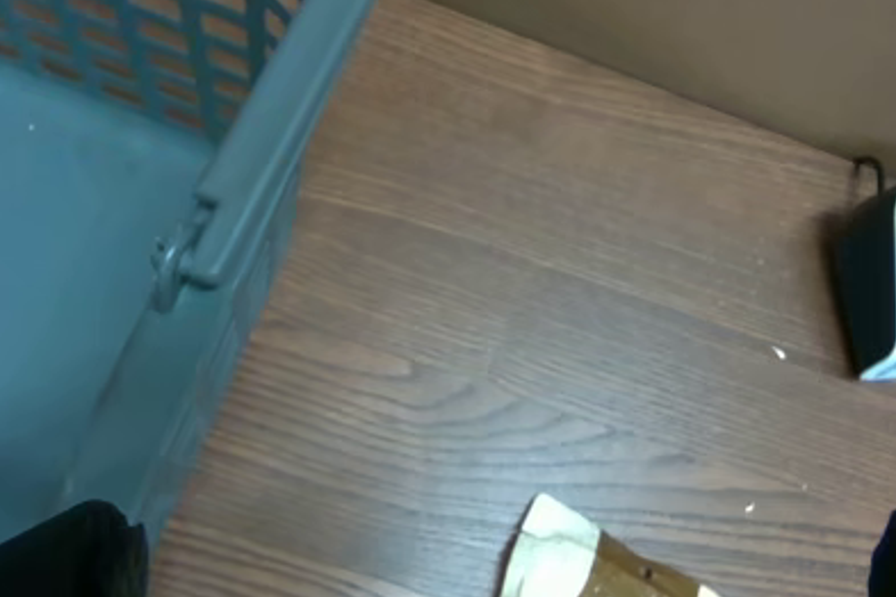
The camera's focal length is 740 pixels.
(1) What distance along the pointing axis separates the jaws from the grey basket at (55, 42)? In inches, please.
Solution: 13.0 inches
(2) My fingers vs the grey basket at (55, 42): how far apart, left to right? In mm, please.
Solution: left 229 millimeters
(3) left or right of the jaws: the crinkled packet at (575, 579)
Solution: right
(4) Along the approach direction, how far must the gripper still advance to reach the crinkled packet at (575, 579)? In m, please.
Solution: 0.230 meters
